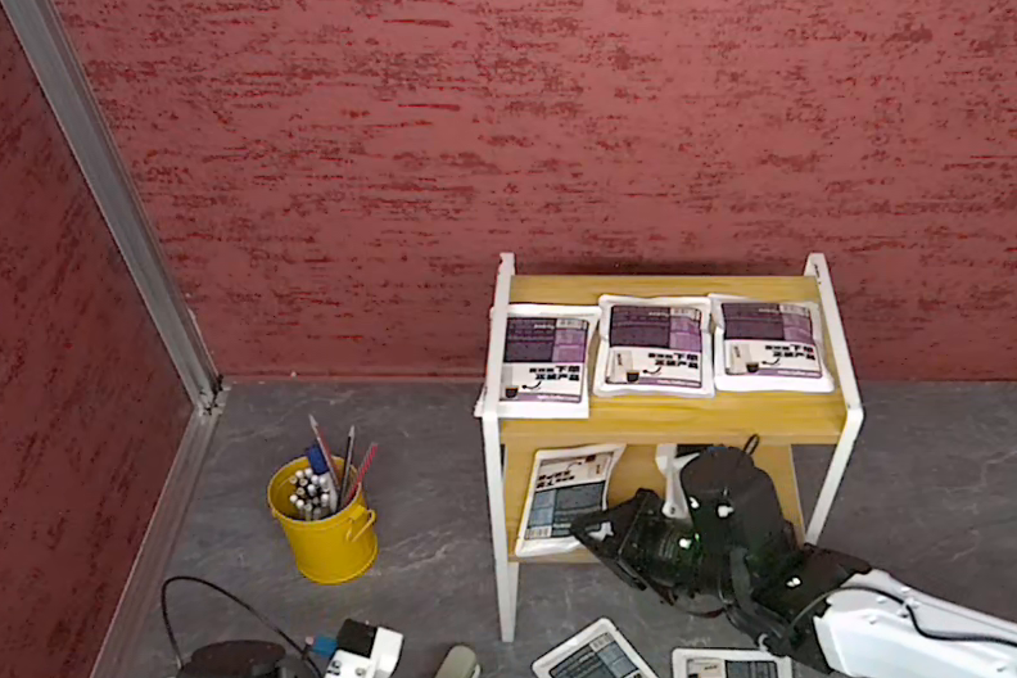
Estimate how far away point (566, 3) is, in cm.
88.0
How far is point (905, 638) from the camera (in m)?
0.58
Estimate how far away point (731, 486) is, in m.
0.67
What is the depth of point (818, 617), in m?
0.64
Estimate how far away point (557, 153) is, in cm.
100.2
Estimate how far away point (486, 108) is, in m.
0.96
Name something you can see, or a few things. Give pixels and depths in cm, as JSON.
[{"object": "yellow pen bucket", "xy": [342, 546], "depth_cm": 99.7}, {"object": "pens in bucket", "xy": [313, 489], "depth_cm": 90.2}]
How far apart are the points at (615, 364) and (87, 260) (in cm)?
63.5
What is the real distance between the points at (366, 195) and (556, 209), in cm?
21.5
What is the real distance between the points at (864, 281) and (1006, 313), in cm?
19.8
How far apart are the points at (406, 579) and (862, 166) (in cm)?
68.0
